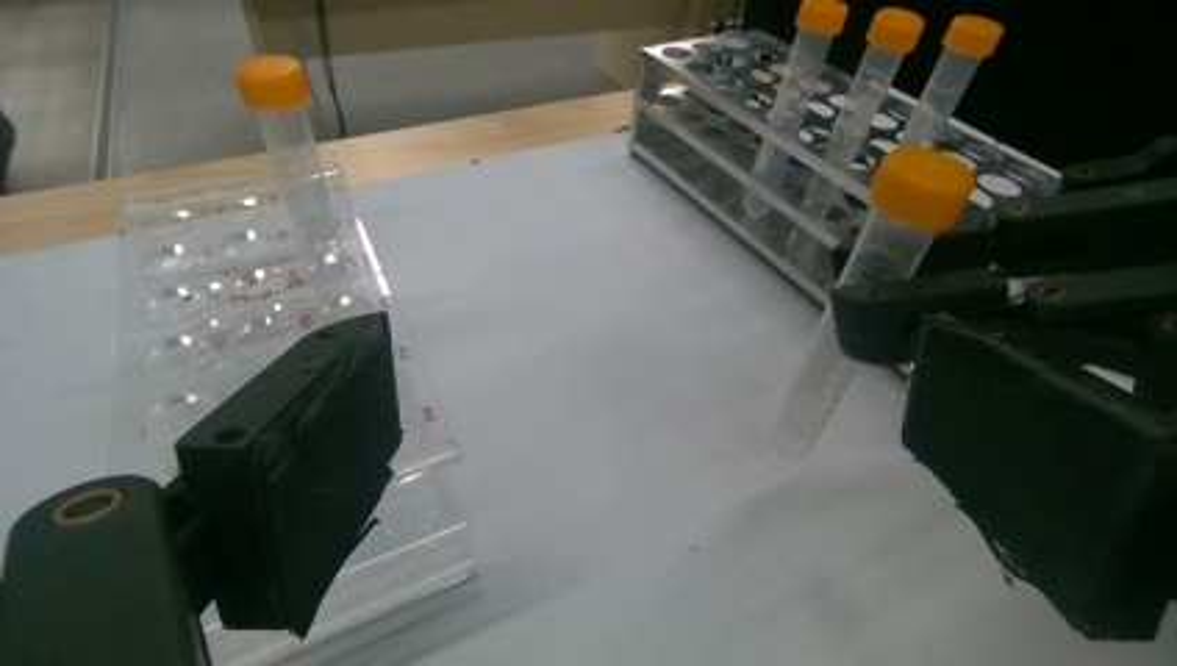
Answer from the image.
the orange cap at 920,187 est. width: 20 millimeters.
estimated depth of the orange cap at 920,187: 134 millimeters.
